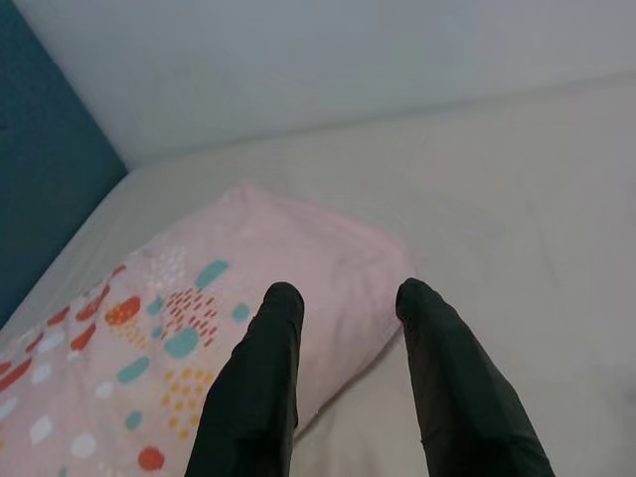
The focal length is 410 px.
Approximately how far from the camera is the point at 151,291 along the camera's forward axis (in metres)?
0.398

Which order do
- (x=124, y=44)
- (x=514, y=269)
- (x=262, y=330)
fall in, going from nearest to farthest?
(x=262, y=330) < (x=514, y=269) < (x=124, y=44)

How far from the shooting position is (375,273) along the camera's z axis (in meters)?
0.389

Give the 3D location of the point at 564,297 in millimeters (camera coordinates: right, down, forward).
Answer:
(271, 66, 445)

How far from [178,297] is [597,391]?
0.397 metres

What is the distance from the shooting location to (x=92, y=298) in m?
0.428

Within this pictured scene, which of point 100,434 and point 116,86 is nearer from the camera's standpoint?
point 100,434

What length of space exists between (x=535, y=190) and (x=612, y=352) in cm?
26.4

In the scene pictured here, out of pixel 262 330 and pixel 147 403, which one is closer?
pixel 262 330

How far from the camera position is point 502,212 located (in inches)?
22.25

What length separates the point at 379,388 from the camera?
1.390ft

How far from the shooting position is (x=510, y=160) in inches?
25.33

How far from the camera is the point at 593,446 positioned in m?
0.336

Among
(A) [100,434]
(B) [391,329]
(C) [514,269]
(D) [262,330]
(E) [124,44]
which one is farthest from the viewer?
(E) [124,44]

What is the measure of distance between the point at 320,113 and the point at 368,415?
0.642 meters

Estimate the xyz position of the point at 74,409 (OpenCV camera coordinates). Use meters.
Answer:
(-0.200, 0.139, 0.326)

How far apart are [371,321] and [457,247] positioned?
224mm

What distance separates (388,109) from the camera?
84.6 centimetres

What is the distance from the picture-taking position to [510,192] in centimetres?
59.1

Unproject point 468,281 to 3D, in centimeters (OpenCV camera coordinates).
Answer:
(18.1, 5.3, 49.4)

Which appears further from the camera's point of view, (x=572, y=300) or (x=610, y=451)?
(x=572, y=300)

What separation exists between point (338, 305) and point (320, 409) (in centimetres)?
13.3

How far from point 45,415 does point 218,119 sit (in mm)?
703
